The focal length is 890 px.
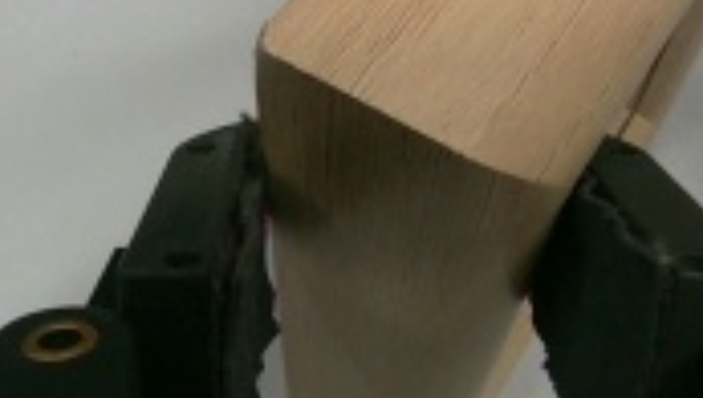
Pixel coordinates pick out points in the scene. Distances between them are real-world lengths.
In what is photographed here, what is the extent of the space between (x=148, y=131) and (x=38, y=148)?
28 mm

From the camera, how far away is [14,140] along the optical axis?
8.71 inches

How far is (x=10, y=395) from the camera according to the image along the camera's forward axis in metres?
0.063

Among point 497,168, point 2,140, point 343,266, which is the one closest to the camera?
point 497,168

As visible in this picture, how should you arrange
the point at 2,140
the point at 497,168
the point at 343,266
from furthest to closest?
1. the point at 2,140
2. the point at 343,266
3. the point at 497,168

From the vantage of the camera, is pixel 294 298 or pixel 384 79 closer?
pixel 384 79

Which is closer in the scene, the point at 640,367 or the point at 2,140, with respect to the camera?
the point at 640,367

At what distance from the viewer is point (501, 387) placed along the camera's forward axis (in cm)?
18.8

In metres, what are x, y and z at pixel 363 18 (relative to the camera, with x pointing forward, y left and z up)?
(0.073, -0.001, 0.015)

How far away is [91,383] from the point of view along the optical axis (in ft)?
0.209

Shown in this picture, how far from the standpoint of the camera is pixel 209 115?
22.6 cm

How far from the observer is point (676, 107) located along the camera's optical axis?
23.0cm

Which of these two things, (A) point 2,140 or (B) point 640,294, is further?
(A) point 2,140

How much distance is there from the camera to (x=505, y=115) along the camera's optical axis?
0.070 meters

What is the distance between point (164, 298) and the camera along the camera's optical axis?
6.9cm

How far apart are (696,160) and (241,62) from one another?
119mm

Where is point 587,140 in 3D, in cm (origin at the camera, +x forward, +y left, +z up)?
(7.3, -1.9, 0.5)

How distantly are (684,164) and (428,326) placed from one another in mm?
148

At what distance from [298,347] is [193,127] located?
0.106 meters

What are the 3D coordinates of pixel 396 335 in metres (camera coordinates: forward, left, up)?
(0.100, -0.005, -0.015)

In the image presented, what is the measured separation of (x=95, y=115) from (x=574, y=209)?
0.557 feet

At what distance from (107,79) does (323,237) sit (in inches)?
6.15

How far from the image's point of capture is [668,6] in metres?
0.079
